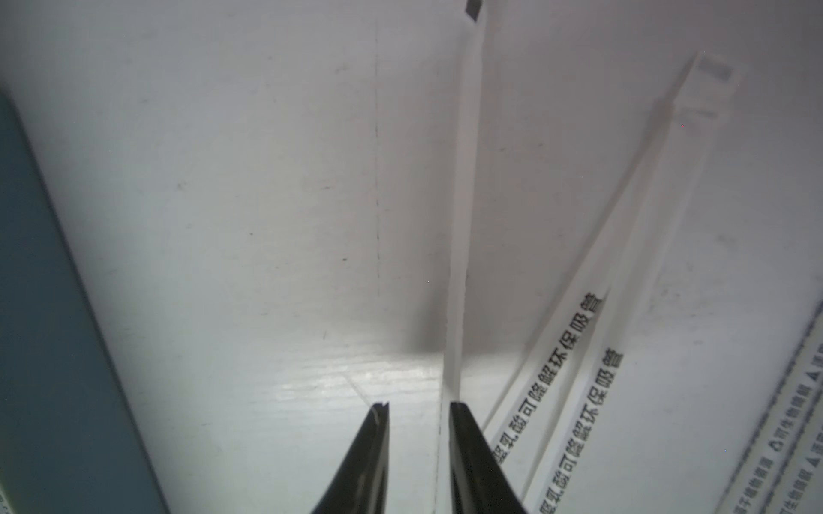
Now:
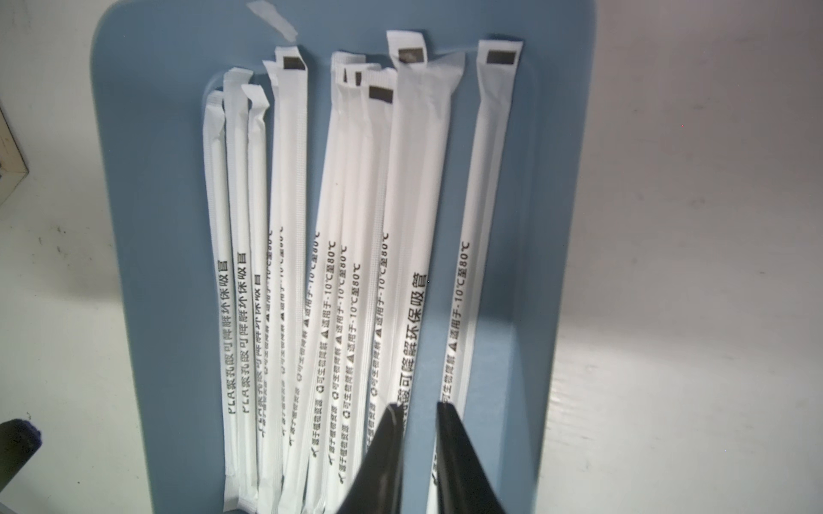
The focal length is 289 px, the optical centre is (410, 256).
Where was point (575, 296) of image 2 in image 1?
[130, 298]
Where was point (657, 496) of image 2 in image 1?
[275, 456]
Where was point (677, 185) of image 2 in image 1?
[153, 172]
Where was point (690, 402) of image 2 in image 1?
[256, 364]
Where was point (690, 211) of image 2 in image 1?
[174, 194]
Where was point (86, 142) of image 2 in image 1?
out of view
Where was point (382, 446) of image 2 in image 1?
on the gripper
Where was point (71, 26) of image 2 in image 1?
out of view
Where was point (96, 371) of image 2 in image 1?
out of view
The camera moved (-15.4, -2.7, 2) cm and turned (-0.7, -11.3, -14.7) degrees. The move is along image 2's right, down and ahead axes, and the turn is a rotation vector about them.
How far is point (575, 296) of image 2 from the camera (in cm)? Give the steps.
In image 1: (130, 298)
Lens distortion: small
Without the rotation = (130, 298) rotated by (0.7, 11.3, 14.7) degrees = (223, 233)
Shift in x = 223 - 575 = -352 px
Pixels from centre = 223 - 410 = -187 px
Depth = (focal length × move right - pixels from centre × move ahead) / shift = (289 × (-15.4) - (-187) × 2) / (-352) = (-4450.6 - (-374)) / (-352) = -4076.6 / (-352) = 11.6 cm
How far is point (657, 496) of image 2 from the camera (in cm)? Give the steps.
In image 1: (275, 456)
Lens distortion: small, but non-square pixels can throw off triangulation
Depth ≈ 11.9 cm
